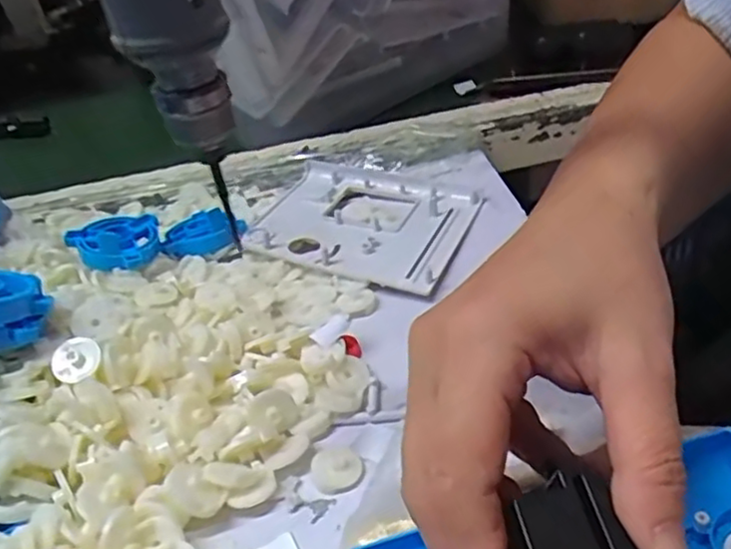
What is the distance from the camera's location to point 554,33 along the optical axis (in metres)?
0.67

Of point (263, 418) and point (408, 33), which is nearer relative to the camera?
point (263, 418)

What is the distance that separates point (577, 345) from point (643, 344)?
19 mm

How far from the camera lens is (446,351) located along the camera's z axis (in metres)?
0.19

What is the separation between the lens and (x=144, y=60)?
21.2 centimetres

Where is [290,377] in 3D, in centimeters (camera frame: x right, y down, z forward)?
(-3.8, 5.3, 36.0)

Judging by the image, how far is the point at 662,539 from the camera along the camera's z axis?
17.8 cm

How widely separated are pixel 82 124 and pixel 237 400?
0.52 metres

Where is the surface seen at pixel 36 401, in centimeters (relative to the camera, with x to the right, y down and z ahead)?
(-15.7, 6.1, 34.3)

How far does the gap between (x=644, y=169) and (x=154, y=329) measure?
0.856ft

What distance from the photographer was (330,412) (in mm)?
341

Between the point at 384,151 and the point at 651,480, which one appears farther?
the point at 384,151

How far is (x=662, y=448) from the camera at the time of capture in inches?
7.24

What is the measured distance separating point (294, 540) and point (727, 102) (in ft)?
0.95

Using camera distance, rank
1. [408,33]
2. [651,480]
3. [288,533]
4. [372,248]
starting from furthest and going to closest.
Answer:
[408,33] > [372,248] > [288,533] > [651,480]

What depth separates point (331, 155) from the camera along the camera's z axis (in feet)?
1.83

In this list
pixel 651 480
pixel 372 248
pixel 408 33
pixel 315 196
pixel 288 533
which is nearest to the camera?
pixel 651 480

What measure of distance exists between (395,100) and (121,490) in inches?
17.78

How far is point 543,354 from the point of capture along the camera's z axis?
0.20 m

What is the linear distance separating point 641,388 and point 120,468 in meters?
0.23

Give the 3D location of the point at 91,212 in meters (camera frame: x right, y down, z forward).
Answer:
(-0.204, -0.046, 0.536)

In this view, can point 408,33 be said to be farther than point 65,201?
Yes

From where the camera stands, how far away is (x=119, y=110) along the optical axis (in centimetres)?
78.6
